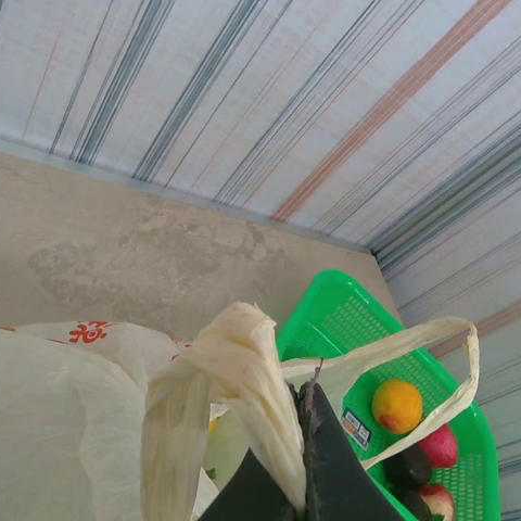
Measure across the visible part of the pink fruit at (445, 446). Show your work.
Real size ≈ 4.6 cm
Opposite edges: (429, 457), (456, 440)
Size in the image = sqrt((456 - 429)^2 + (457 - 440)^2) = 32 px
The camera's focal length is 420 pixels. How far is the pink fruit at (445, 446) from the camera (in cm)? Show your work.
Depth = focal length * real size / size in the image = 420 * 4.6 / 32 = 60.4 cm
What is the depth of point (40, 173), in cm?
50.7
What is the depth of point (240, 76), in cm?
54.1
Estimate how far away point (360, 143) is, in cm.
69.8
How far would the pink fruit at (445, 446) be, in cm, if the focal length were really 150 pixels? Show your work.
Depth = focal length * real size / size in the image = 150 * 4.6 / 32 = 21.6 cm
